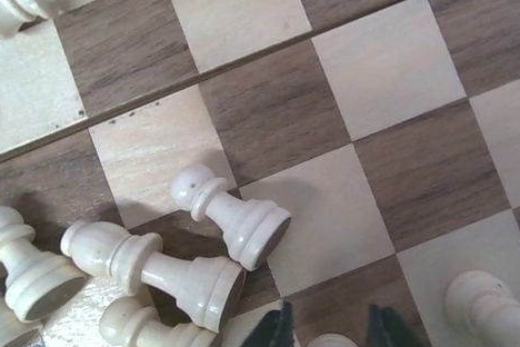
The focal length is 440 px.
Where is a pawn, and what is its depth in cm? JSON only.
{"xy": [482, 309], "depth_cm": 9.0}
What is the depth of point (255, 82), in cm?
10.9
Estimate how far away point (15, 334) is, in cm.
9.8
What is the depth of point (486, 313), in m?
0.088
